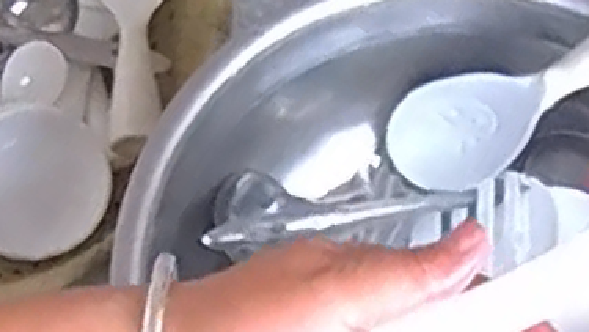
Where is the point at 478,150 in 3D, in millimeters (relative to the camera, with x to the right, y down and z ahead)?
(109, -10, 631)

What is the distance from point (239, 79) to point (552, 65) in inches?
7.23

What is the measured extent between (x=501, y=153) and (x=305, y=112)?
11.9 centimetres

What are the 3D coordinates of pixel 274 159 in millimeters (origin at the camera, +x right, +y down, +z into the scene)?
(-13, -4, 624)

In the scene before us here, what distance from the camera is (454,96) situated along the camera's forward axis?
2.093 feet

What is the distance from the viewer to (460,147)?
0.634 metres

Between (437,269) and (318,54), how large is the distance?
11.18 inches

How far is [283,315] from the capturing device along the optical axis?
315 mm

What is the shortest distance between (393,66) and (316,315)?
33.2 cm

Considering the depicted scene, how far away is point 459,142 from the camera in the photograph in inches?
24.98

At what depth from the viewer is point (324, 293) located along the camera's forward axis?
31.7cm

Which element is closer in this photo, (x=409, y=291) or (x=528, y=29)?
(x=409, y=291)

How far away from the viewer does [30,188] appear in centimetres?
65.3

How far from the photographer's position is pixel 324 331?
31.6 centimetres

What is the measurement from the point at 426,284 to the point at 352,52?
29.3 centimetres

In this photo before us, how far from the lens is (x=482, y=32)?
0.614m

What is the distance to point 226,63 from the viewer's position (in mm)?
564

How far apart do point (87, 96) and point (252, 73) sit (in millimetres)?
166

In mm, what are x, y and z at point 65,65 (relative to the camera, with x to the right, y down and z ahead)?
(-156, -68, 691)
